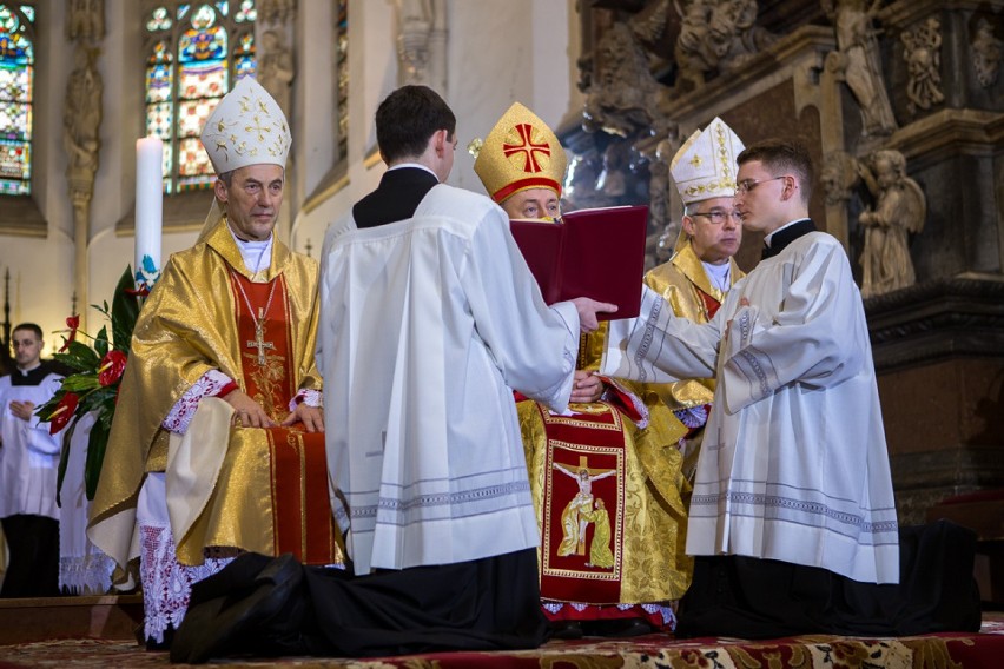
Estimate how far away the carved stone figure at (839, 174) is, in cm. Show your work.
Endpoints: (837, 150), (837, 203)
Actual size ≈ 27.9 cm
Size in the image = 203 - 150 = 53 px
Focal length ≈ 1420 px
Distance = focal length * actual size / size in the image = 1420 * 27.9 / 53 = 747.5 cm
